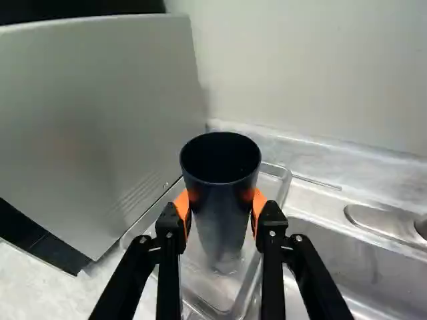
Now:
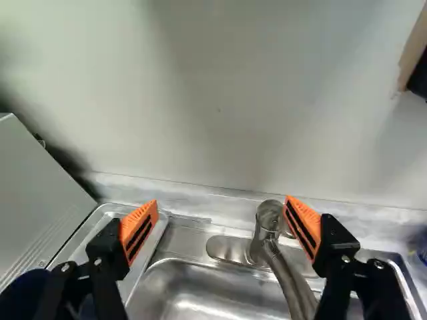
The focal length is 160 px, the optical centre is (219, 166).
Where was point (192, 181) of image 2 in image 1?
[334, 133]
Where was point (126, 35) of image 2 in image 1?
out of view
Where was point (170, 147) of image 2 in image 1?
[335, 79]
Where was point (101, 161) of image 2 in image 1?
[225, 103]
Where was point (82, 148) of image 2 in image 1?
[213, 84]
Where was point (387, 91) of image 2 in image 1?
out of view
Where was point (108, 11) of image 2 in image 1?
out of view
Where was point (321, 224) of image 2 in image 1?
moved
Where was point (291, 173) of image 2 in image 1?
out of view
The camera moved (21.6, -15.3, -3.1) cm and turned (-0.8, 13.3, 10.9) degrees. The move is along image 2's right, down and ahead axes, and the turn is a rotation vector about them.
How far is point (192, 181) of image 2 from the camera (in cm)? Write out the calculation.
Same point in image 1: (334, 133)
Lens distortion: small
With the camera's turn undone = (334, 133) rotated by (0.8, -13.3, -10.9) degrees = (278, 119)
Parallax in x = 278 − 192 = 86 px
Pixels from centre = 278 − 219 = 59 px
Depth = (focal length × move right − pixels from centre × move ahead) ÷ parallax = (160 × 21.6 − 59 × (-3.1)) ÷ 86 = (3456 − (-182.9)) ÷ 86 = 3638.9 ÷ 86 = 42.3 cm
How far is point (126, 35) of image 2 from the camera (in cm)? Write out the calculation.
Same point in image 1: out of view, so can't triangulate
Depth by eye ≈ 22.3 cm
